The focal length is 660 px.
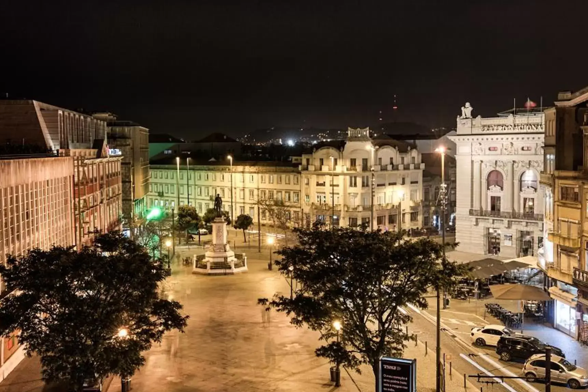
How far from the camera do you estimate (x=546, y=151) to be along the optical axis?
48.0m

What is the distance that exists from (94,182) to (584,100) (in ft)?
122

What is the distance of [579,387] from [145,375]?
19.6m

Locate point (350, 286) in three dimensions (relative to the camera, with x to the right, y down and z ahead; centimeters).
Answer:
(208, 338, 2447)

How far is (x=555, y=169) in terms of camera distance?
4327 centimetres

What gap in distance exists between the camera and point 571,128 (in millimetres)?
42932

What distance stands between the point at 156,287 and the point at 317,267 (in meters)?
6.37

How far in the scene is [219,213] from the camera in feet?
207

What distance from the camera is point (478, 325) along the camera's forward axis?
134ft

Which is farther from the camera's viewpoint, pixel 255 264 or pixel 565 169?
pixel 255 264

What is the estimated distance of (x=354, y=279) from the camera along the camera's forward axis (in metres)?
24.3

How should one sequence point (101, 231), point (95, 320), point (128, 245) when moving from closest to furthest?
point (95, 320) < point (128, 245) < point (101, 231)

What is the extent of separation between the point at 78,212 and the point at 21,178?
13.6 metres

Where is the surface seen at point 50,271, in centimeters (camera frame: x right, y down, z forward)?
(-898, 279, 2407)

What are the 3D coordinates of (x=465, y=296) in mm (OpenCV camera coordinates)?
(10244, 5984, 39358)

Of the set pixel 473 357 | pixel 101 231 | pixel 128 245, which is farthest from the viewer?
pixel 101 231

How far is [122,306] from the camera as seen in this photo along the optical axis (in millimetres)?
24389

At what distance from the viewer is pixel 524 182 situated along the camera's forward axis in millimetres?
67038

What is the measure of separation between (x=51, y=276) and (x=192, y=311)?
67.0 feet

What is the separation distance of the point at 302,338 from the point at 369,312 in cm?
1280

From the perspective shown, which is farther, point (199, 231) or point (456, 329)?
point (199, 231)

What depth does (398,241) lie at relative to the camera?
2925 centimetres

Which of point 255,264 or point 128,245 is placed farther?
point 255,264
